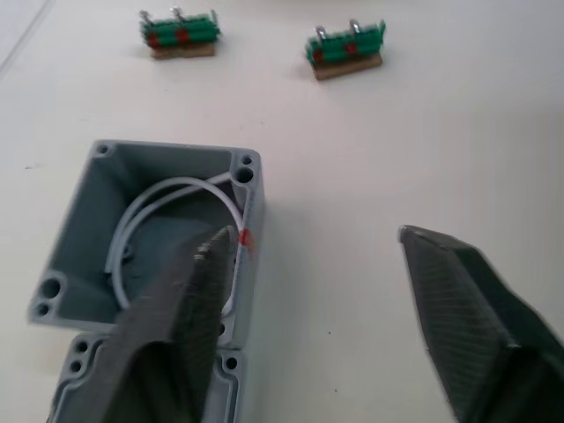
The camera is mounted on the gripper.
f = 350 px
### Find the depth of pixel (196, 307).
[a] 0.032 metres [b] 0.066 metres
b

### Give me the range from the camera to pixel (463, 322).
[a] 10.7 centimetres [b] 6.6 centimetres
b

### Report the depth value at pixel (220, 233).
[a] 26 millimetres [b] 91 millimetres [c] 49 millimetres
b

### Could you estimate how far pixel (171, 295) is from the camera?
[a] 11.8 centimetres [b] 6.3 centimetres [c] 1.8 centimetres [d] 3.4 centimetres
b

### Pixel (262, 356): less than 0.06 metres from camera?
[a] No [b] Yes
a

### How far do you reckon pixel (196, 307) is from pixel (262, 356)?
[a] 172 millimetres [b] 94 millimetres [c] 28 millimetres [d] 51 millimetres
b

